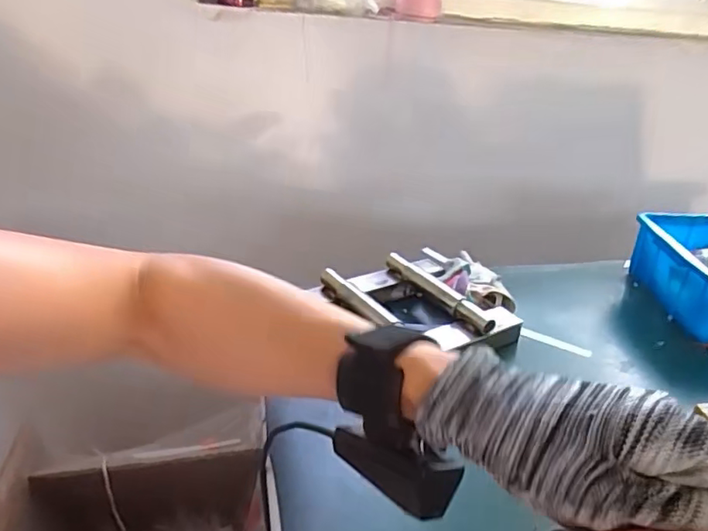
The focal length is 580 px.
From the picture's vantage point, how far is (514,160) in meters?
1.108

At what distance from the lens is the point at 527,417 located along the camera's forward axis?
218mm

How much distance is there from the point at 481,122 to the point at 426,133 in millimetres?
100

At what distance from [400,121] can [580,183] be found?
0.410 meters

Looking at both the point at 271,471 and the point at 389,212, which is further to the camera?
the point at 389,212

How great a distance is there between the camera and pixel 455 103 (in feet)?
3.308

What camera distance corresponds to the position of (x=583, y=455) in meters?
0.201

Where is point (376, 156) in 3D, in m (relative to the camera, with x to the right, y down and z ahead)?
(0.043, -0.188, 1.042)

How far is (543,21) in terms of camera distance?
42.26 inches

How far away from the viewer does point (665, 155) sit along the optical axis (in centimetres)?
112.9

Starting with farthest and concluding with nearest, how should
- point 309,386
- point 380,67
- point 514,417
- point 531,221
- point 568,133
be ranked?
point 531,221 → point 568,133 → point 380,67 → point 309,386 → point 514,417

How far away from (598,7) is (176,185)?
83.7 centimetres

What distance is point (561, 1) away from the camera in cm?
108.0

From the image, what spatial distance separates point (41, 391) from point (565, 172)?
1068 millimetres

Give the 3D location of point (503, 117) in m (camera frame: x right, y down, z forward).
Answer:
(0.269, -0.262, 1.035)

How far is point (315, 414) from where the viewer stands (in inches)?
20.32

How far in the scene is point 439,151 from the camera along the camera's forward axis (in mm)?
1051

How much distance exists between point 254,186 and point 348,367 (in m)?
0.814

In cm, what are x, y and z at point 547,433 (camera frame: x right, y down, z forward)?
(7.4, 6.4, 21.0)

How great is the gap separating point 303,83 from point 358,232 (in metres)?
0.266

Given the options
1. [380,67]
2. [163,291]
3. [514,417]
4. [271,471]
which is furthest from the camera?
[380,67]

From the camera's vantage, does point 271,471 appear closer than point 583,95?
Yes

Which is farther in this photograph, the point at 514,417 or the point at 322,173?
the point at 322,173
